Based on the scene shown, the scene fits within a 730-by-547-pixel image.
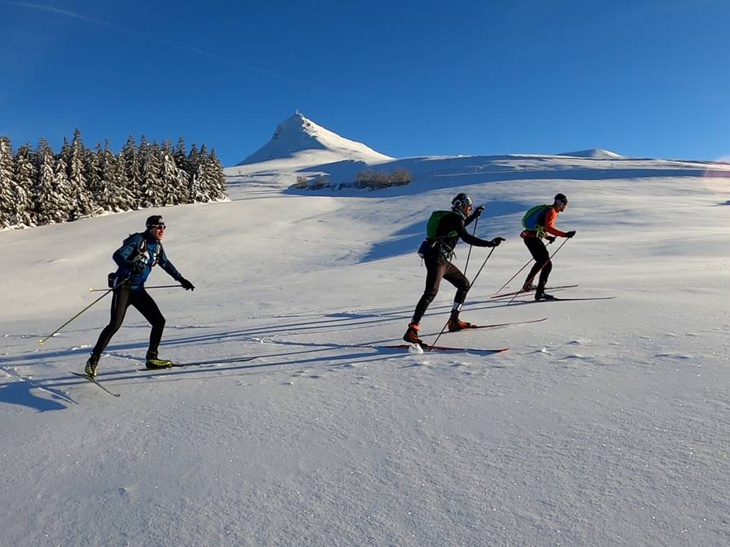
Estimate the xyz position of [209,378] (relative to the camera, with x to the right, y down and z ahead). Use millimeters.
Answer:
(-1693, 1155, 5571)

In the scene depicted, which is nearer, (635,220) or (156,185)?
(635,220)

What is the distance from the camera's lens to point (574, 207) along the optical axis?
3645 centimetres

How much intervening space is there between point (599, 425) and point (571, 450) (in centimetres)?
49

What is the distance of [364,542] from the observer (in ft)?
8.55

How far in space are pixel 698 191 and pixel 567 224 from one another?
3173 cm

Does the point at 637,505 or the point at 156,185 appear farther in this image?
the point at 156,185

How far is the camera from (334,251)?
31.4 meters

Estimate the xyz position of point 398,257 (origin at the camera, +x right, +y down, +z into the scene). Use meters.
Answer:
(1.44, -0.68, 21.08)

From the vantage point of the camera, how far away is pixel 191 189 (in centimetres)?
6069

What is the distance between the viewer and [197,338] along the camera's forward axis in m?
7.99

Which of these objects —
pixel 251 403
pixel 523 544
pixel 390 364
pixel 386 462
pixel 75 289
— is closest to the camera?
pixel 523 544

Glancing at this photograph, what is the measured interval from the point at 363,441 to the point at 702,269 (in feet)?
36.4

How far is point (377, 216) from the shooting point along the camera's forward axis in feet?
144

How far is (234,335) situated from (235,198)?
242ft

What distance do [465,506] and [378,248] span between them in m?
28.4

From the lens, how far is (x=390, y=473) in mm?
3222

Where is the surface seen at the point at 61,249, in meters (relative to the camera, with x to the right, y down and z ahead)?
(-19.30, -1.50, 32.80)

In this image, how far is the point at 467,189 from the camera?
55477 mm

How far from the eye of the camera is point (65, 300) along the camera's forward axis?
73.3 ft

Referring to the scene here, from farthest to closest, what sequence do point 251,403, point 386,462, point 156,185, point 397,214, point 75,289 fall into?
1. point 156,185
2. point 397,214
3. point 75,289
4. point 251,403
5. point 386,462

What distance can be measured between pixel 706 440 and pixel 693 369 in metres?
1.57

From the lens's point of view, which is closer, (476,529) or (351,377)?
(476,529)
